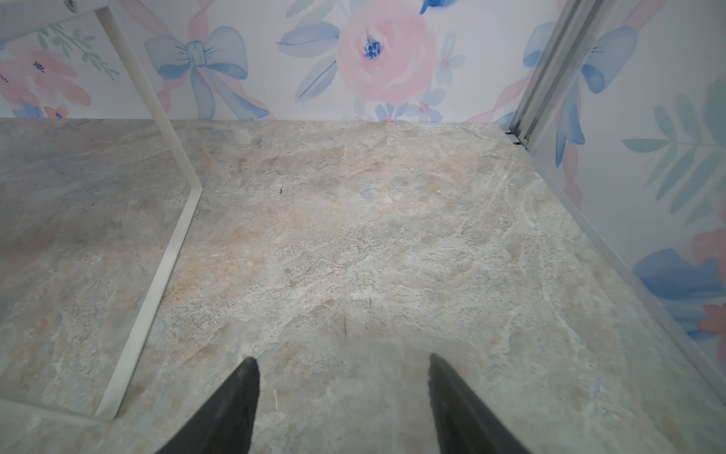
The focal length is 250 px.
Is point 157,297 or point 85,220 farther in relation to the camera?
point 85,220

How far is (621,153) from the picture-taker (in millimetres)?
287

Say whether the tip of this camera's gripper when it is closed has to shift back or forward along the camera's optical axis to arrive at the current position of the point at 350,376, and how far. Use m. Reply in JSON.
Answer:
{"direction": "forward", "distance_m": 0.073}

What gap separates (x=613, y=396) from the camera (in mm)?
160

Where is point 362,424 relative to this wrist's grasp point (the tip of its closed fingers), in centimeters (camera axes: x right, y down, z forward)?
(1.2, 6.0, 5.6)

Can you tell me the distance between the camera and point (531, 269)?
0.221 metres

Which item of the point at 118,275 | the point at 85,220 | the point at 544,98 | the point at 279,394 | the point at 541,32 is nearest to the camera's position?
the point at 279,394

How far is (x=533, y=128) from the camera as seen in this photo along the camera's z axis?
1.308ft

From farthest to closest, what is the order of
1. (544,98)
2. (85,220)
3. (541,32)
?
1. (544,98)
2. (541,32)
3. (85,220)

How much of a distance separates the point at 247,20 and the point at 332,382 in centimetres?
41.2

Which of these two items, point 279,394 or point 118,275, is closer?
point 279,394

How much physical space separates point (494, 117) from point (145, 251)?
507 mm

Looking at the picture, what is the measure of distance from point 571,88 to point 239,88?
47.7cm

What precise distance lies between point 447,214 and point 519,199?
0.295ft

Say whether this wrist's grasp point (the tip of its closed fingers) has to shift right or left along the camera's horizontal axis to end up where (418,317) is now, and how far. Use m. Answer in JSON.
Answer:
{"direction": "right", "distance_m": 0.057}

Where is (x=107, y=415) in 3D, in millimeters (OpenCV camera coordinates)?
(-140, 106, 151)

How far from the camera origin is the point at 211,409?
6.9 centimetres

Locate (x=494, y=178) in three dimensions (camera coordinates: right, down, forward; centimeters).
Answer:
(18.1, -5.3, 30.6)

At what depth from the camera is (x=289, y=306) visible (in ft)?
0.653

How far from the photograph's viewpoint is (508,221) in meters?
0.260

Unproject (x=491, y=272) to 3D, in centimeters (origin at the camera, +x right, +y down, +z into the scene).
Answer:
(12.8, 3.8, 22.0)

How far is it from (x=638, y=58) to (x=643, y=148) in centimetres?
9.1

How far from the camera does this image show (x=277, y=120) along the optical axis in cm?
39.5

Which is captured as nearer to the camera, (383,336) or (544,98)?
(383,336)

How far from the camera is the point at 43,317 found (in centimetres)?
19.2

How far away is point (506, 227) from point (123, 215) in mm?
389

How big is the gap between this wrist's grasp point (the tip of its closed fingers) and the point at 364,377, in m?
0.085
